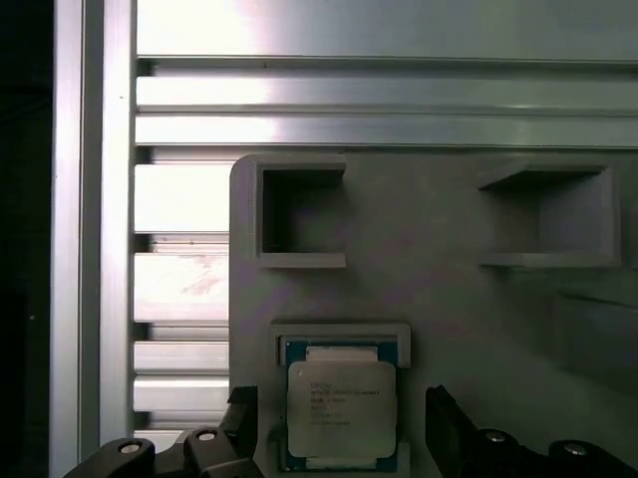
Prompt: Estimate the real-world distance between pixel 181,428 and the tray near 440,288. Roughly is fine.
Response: Roughly 131 millimetres

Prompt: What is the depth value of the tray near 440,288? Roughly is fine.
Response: Roughly 171 millimetres

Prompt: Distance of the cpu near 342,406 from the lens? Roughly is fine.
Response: Roughly 155 millimetres

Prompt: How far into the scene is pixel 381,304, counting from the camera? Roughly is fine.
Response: Roughly 171 millimetres

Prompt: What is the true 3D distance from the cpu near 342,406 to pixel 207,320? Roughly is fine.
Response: Roughly 70 millimetres

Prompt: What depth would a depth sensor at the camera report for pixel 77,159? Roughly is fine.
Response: Roughly 177 millimetres

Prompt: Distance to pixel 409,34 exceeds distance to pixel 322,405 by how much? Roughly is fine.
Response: Roughly 25 millimetres

